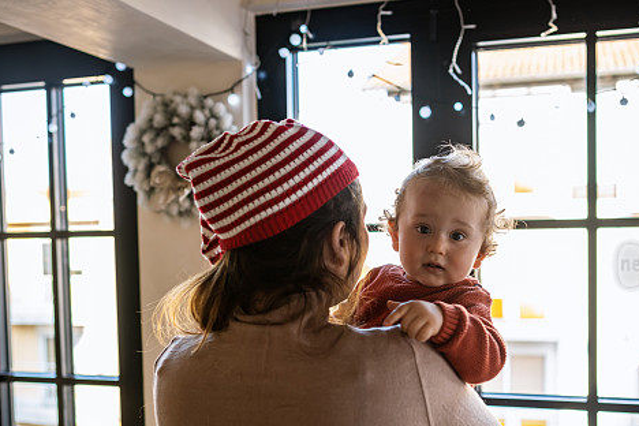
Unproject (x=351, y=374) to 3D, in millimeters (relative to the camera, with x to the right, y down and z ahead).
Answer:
(38, 193, 777)

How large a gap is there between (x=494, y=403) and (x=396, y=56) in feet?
3.52

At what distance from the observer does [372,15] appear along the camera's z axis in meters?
2.01

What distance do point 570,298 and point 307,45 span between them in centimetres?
109

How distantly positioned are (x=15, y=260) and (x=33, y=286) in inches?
4.7

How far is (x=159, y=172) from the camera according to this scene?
204cm

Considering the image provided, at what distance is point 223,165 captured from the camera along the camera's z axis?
34.6 inches

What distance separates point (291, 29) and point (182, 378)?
1449 millimetres

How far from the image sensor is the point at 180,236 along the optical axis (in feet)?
6.89

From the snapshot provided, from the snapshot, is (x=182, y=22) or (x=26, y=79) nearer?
(x=182, y=22)

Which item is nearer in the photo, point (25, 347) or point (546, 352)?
point (546, 352)

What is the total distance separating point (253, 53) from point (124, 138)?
47 cm

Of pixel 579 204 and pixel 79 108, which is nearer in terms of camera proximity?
pixel 579 204

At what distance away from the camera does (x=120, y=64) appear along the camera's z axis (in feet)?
7.20

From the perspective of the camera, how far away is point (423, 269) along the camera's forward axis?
1234mm

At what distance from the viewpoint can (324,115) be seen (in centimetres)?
211

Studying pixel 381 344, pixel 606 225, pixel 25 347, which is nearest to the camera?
pixel 381 344

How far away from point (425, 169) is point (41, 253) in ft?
5.47

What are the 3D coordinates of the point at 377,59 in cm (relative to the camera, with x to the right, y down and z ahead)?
(18, -46, 205)

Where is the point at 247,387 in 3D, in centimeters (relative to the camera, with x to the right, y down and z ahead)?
(-9, 21, 80)

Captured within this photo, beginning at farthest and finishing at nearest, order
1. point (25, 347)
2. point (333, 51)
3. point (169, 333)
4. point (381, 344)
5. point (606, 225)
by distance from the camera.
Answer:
1. point (25, 347)
2. point (333, 51)
3. point (606, 225)
4. point (169, 333)
5. point (381, 344)

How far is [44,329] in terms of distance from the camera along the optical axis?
2.46 meters

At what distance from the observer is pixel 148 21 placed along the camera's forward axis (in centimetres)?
171
